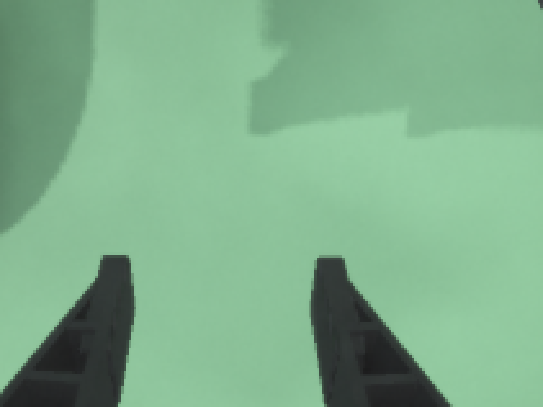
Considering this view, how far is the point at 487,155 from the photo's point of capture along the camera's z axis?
0.543 feet

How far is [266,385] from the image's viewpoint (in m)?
0.214

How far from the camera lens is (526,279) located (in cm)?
19.4

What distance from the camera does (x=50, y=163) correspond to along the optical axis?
6.25 inches

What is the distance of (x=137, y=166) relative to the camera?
0.528ft
